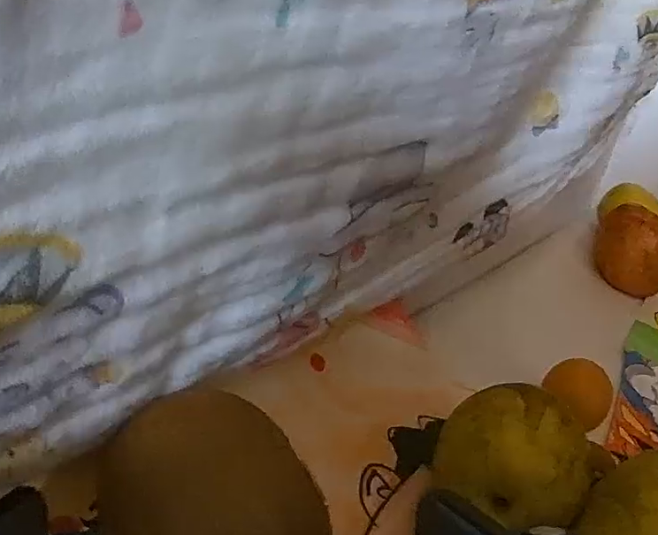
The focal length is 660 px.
Say how far the surface at (608,226) is from the brown kiwi at (218,511). Answer in a sentence. Answer: I get 39.3 centimetres.
From this vantage point, how far off is the brown kiwi at (218,511)? Tell me briefly. Answer: Maybe 12.2 centimetres.
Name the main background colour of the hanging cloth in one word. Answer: White
Which is closer: the surface at (608,226), the surface at (539,56)? Tell me briefly. Answer: Looks like the surface at (539,56).
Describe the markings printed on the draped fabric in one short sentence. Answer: It has small, scattered cartoon-like drawings in several colours.
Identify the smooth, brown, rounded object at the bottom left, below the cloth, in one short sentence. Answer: It looks like a kiwi fruit.
